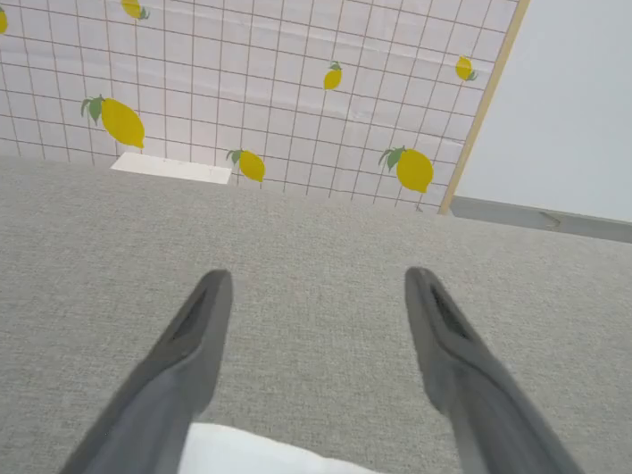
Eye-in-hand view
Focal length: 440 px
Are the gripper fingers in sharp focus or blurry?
The gripper fingers look blurry.
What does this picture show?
Two dark gripper fingers reach over a grey, fabric-like surface with a white object at the bottom edge, in front of a lemon-patterned grid backdrop and a plain pale area.
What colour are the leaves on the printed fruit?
The leaves are green.
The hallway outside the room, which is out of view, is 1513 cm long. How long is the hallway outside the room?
1513 cm
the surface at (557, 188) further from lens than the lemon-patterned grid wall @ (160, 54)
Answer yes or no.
yes
